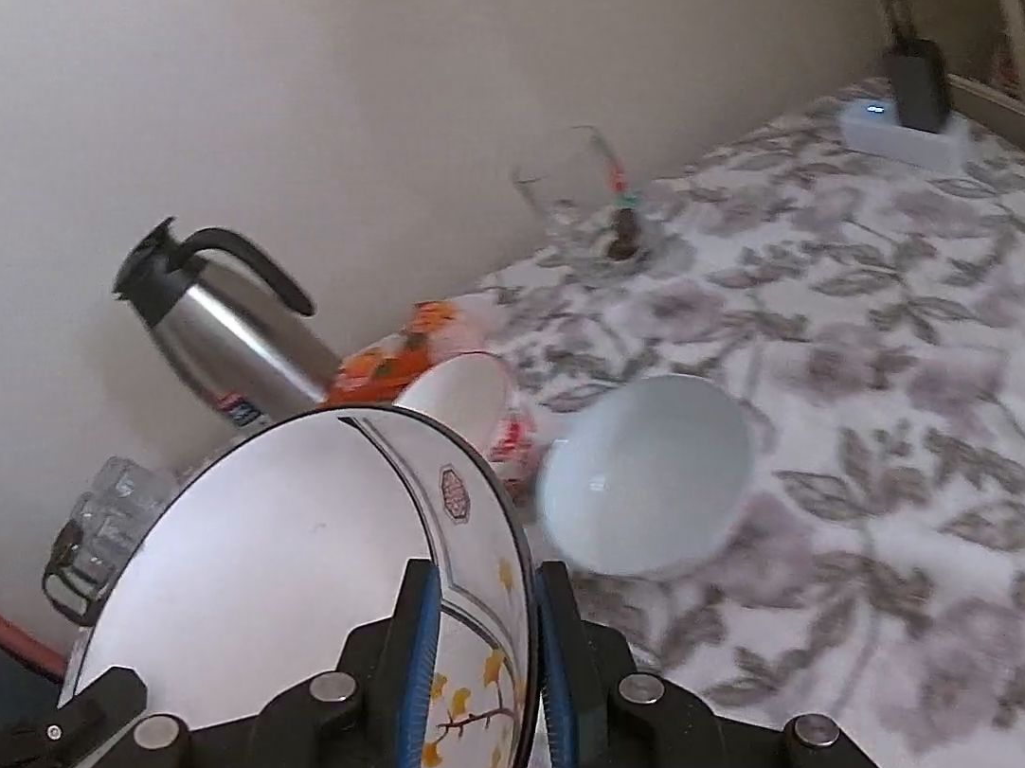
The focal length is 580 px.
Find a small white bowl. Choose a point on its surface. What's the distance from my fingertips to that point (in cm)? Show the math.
Where the fingertips would meet: at (482, 583), depth ≈ 12.9 cm
Small white bowl: at (643, 489), depth ≈ 30.5 cm
Ahead = object depth − fingertip depth = 30.5 − 12.9 = 17.6 cm
Right of the fingertips ≈ 8.9 cm
Down from the fingertips ≈ -0.1 cm
Straight-line distance = √(ahead² + right² + down²) = √(17.6² + 8.9² + (-0.1)²) = 19.7 cm
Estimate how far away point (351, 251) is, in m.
0.60
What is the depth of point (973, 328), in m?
0.24
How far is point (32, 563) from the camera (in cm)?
100.6
